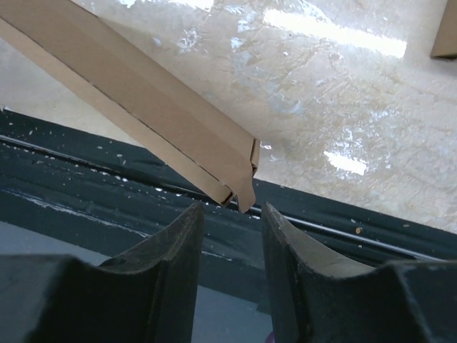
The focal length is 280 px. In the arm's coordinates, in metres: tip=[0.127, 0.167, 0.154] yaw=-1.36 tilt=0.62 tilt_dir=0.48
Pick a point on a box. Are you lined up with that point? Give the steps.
Box: at (445, 48)
Where the gripper would land, going straight down: (259, 154)
Gap right in the picture ≈ 0.143 m
Gap up in the picture ≈ 0.094 m
Picture right, in the arm's axes = (cos(yaw), sin(yaw)) = (cos(-1.36), sin(-1.36)) = (0.209, -0.978)
Picture up, in the arm's axes = (-sin(yaw), cos(yaw)) = (0.978, 0.209)
Move = gap right * picture right + gap up * picture up = 0.143 * (0.209, -0.978) + 0.094 * (0.978, 0.209) = (0.122, -0.120) m
New position = tip + move = (0.127, 0.167) + (0.122, -0.120) = (0.249, 0.047) m
Length of the move = sqrt(0.122^2 + (-0.120)^2) = 0.171 m
Lined up (within 0.02 m)? 0.171 >= 0.02, so no
